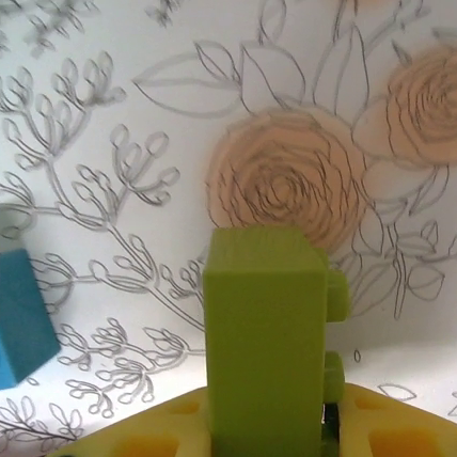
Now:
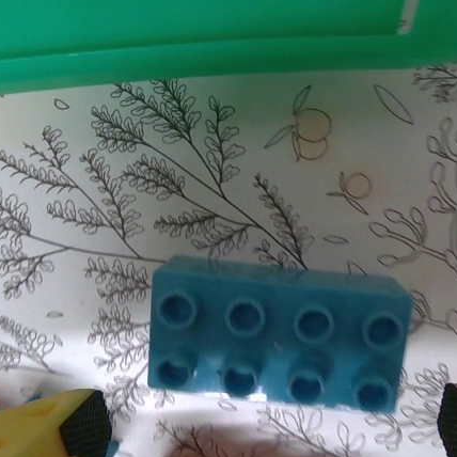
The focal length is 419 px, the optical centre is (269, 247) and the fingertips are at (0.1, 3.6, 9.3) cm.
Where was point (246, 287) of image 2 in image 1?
out of view
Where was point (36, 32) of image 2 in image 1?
out of view
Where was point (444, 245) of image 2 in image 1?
[52, 198]
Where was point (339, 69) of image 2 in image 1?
out of view
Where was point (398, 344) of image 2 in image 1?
out of view
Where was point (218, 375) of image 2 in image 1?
out of view
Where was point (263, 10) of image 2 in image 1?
out of view
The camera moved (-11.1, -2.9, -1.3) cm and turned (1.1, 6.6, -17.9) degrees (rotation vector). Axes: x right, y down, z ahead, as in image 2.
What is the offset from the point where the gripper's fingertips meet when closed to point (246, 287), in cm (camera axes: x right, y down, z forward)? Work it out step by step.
Same point in image 1: out of view, so can't triangulate
Estimated depth ≈ 9.9 cm
Right of the camera = (x - centre x) · depth / focal length = (246 - 269) · 9.9 / 419 = -0.5 cm
Down from the camera = (y - centre y) · depth / focal length = (287 - 247) · 9.9 / 419 = 0.9 cm
From the fingertips = (right, down, depth) - fingertips = (-0.5, 0.9, 9.9) - (0.1, 3.6, 9.3) = (-0.6, -2.7, 0.6) cm
Between the fingers? no
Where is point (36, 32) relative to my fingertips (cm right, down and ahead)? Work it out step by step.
Same point in image 1: out of view, so can't triangulate
Estimated depth ≈ 7.5 cm
Right of the camera = (x - centre x) · depth / focal length = (36 - 269) · 7.5 / 419 = -4.2 cm
Down from the camera = (y - centre y) · depth / focal length = (32 - 247) · 7.5 / 419 = -3.8 cm
From the fingertips = (right, down, depth) - fingertips = (-4.2, -3.8, 7.5) - (0.1, 3.6, 9.3) = (-4.3, -7.4, -1.8) cm
Between the fingers? no
